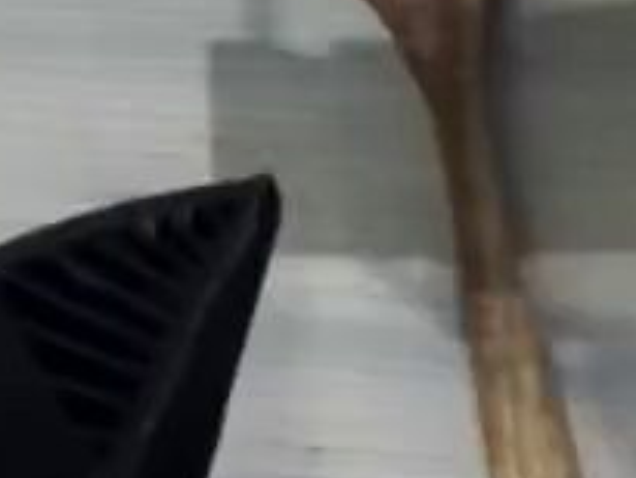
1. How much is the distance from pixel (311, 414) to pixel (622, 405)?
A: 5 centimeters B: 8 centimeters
B
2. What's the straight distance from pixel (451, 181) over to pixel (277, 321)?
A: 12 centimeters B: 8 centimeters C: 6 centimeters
C
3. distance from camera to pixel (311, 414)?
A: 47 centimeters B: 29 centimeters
B
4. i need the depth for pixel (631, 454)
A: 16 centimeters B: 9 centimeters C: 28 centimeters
C
